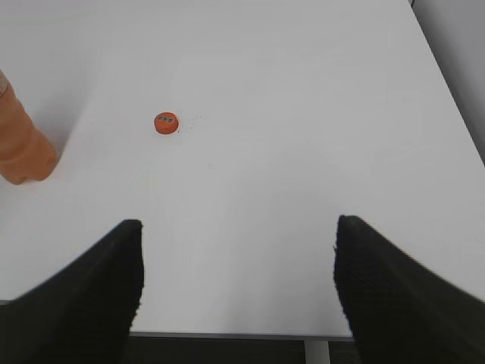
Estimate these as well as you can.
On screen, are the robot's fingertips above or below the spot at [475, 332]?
Above
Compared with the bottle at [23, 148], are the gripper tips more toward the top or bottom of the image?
Bottom
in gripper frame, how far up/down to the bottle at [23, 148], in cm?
Down: 7.5 cm
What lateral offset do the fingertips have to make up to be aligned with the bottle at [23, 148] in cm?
Left: 23.2 cm
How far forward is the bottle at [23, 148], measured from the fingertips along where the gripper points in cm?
28.9 cm
